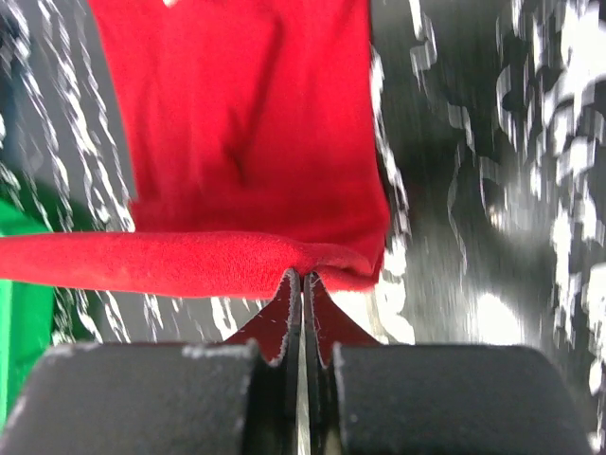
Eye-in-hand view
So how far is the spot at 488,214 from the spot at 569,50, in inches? I get 4.2in.
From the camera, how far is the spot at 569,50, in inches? Roughly 8.5in.
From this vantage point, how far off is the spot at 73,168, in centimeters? Close to 41.9cm.
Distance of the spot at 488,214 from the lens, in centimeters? Estimated at 25.1cm.
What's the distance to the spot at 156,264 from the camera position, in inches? Depth: 7.0in.
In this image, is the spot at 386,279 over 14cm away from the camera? yep
